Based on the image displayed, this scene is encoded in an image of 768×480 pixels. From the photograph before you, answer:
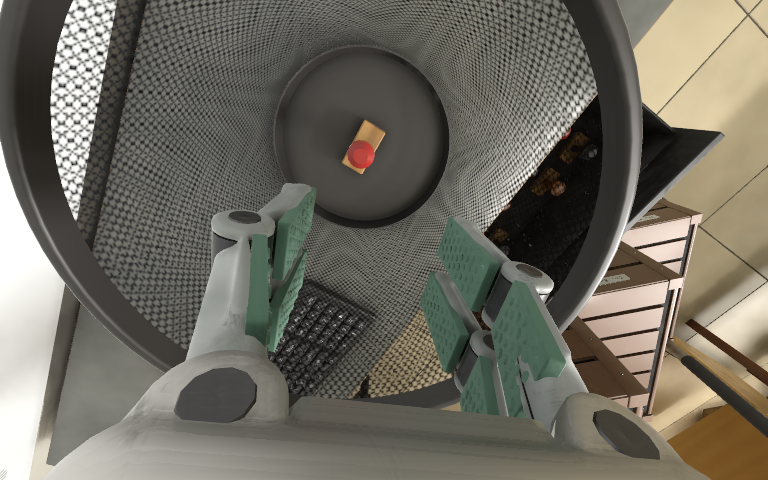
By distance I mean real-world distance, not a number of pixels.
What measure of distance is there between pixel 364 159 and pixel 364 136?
6.1 centimetres

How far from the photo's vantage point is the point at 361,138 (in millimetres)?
365

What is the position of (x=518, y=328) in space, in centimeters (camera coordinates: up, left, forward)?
(-2.2, -3.4, 7.5)

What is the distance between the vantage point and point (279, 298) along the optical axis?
102mm

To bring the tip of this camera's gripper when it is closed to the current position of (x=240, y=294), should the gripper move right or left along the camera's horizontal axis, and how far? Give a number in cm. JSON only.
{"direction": "left", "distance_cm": 2.2}

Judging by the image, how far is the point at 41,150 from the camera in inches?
4.76

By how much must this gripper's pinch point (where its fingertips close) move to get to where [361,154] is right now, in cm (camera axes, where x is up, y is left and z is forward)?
(10.3, 2.0, 18.9)

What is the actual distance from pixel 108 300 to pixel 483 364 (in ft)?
0.592

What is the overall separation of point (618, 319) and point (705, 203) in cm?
102.2

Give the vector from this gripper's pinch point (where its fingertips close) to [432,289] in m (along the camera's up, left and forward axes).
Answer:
(-0.012, -0.027, 0.013)

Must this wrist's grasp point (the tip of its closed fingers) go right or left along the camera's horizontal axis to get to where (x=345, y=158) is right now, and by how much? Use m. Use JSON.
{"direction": "left", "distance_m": 0.045}

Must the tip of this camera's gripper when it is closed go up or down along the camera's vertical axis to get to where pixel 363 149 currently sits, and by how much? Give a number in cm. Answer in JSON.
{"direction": "up", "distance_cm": 10.8}

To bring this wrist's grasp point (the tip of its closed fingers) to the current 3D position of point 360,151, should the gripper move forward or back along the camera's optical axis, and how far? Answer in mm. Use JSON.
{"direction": "forward", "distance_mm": 187}

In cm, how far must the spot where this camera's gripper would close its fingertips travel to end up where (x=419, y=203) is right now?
29.1

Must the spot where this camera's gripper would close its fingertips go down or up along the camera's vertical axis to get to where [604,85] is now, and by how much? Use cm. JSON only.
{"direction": "up", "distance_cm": 7.1}

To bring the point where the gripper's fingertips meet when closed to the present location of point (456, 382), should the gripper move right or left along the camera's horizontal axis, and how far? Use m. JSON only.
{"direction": "right", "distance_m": 0.031}

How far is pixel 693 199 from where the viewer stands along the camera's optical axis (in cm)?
122.4

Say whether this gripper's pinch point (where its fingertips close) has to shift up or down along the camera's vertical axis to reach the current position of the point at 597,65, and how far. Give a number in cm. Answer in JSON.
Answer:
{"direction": "up", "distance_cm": 7.8}

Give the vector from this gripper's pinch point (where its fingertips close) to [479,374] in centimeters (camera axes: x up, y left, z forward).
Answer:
(-3.1, -3.5, -3.4)

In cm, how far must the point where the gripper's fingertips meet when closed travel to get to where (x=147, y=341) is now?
13.5
